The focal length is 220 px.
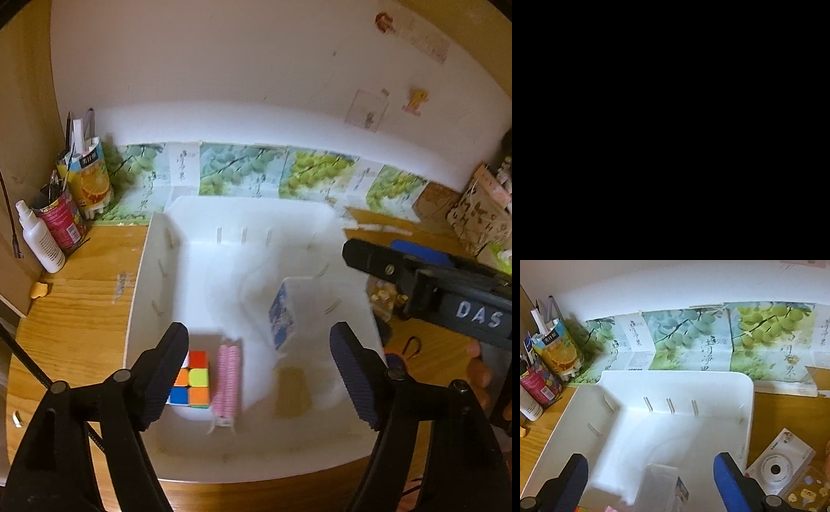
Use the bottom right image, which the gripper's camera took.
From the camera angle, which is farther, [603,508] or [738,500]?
[603,508]

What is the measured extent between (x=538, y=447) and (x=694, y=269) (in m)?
0.429

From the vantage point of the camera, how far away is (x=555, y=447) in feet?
0.864

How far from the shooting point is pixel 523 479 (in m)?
0.324

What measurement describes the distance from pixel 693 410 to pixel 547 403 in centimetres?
32.7

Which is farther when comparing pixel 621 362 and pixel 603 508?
pixel 621 362

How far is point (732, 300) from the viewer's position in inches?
13.16

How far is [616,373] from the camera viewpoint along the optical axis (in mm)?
317

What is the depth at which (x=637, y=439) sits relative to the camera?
330mm

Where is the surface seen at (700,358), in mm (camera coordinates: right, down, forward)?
(48, -53, 419)

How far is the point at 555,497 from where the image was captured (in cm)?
7.1

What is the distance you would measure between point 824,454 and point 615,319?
428 millimetres

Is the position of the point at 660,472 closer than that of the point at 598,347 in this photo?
Yes

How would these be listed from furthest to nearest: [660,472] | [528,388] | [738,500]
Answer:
[528,388], [660,472], [738,500]

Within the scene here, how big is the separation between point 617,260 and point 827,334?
1.246 ft

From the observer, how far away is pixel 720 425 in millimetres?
311

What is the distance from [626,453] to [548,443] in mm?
116

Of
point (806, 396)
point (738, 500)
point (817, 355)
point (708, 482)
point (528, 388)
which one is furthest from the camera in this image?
point (528, 388)

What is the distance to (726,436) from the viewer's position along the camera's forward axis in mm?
298

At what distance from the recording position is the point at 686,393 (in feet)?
1.000

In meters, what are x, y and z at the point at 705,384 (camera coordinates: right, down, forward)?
(0.039, -0.002, 0.282)

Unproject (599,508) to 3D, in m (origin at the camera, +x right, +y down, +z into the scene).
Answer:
(-0.101, 0.169, 0.265)
